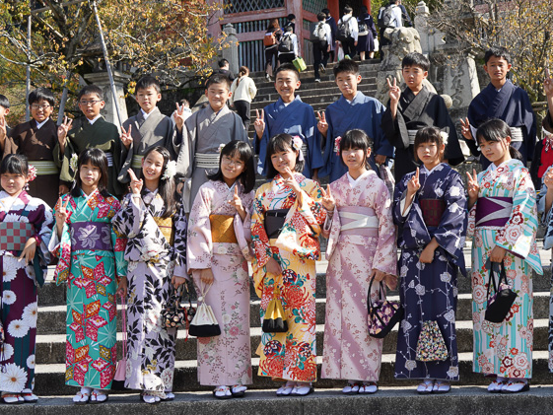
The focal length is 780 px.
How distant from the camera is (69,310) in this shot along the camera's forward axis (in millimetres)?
5086

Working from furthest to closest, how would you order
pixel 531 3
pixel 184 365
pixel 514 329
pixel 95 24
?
pixel 95 24 > pixel 531 3 > pixel 184 365 > pixel 514 329

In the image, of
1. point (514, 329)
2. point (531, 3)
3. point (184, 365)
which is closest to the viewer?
point (514, 329)

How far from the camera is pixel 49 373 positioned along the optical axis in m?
5.45

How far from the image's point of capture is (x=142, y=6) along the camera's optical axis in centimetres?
1449

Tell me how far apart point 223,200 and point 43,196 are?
2.12 m

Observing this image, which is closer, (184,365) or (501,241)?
(501,241)

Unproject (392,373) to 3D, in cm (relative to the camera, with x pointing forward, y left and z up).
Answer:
(499, -74, -105)

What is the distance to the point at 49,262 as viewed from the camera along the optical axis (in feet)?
17.4

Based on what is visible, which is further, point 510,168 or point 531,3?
point 531,3

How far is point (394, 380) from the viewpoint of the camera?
4.99m

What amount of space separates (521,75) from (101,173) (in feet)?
24.5

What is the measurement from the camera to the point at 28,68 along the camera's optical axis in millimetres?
12897

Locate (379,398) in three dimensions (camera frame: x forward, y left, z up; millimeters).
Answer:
(4544, -594, -1103)

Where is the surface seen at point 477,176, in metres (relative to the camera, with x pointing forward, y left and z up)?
(4.88, -1.27, 0.19)

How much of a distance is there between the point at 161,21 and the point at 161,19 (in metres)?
0.25

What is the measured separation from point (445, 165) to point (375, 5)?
22.1 meters

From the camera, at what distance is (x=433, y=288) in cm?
467

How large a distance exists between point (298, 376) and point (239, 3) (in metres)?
13.3

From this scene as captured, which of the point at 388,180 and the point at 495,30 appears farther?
the point at 495,30

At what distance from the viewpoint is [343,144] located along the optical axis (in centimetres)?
497

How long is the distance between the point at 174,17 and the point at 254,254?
11654mm

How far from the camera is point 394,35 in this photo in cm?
1254
